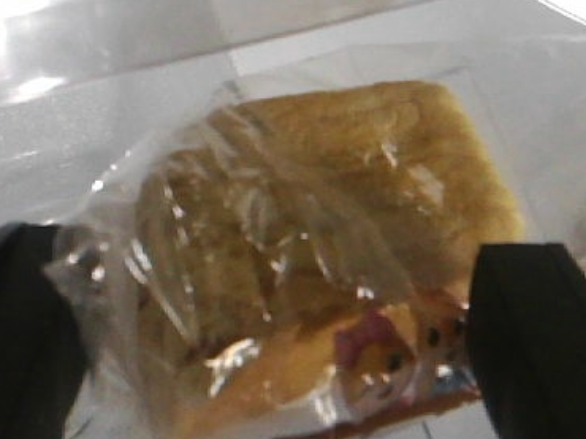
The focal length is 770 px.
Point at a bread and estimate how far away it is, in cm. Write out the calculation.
Pixel: (314, 235)
Edges: (297, 96), (350, 421)
Size in the image = sqrt((350 - 297)**2 + (421 - 96)**2) = 329 px
True size ~ 5.4 cm
Depth = focal length * true size / size in the image = 770 * 5.4 / 329 = 12.6 cm
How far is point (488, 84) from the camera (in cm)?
41.2
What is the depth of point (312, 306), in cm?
10.9
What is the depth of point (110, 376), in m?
0.11
